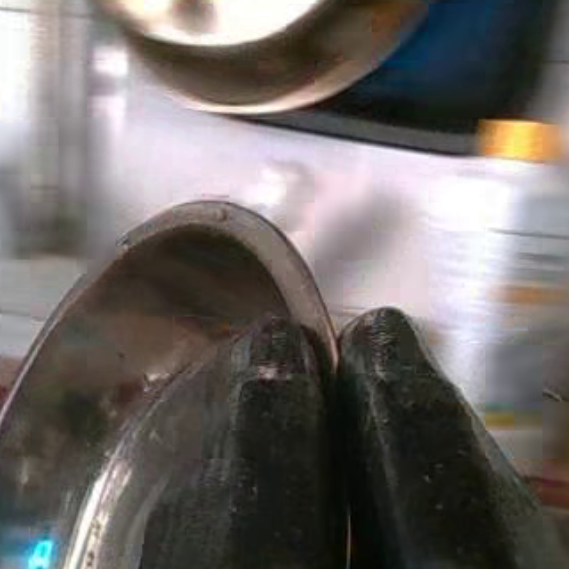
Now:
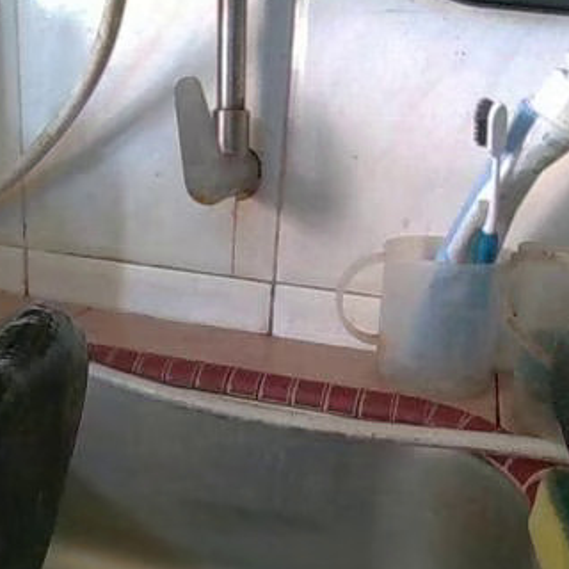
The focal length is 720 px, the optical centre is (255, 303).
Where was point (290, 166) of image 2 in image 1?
[91, 233]
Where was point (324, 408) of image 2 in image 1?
hidden
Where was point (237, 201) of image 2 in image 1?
[55, 261]
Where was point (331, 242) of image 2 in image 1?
hidden
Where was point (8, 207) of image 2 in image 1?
out of view
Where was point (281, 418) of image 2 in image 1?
hidden
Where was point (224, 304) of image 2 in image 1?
hidden
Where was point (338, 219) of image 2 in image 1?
hidden
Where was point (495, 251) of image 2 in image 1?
hidden
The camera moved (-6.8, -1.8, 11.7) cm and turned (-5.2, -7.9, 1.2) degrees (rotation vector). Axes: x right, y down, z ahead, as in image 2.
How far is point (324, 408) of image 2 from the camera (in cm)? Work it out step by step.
Match in image 1: hidden, so can't triangulate
Estimated depth ≈ 39.6 cm
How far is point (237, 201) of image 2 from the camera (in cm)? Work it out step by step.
Match in image 1: (55, 261)
Lens distortion: small
Corrected for the turn = (55, 261) rotated by (5.2, 7.9, -1.2) degrees = (156, 200)
Disparity in x = 156 - 237 = -81 px
Pixels from centre = 156 - 255 = -99 px
Depth = (focal length * move right - pixels from centre * move ahead) / disparity = (720 * (-6.8) - (-99) * 11.7) / (-81) = (-4896 - (-1158.3)) / (-81) = -3737.7 / (-81) = 46.1 cm
